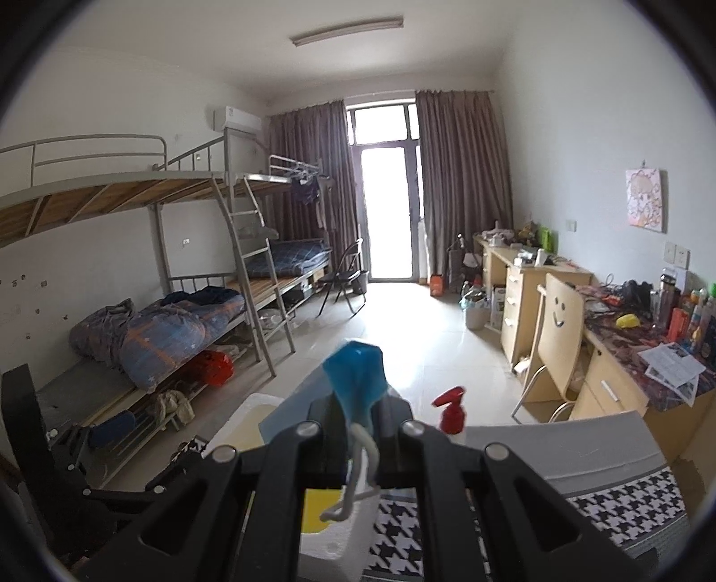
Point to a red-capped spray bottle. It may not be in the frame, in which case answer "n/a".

(451, 410)

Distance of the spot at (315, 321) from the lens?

2.8 m.

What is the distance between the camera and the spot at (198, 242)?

2.5 m.

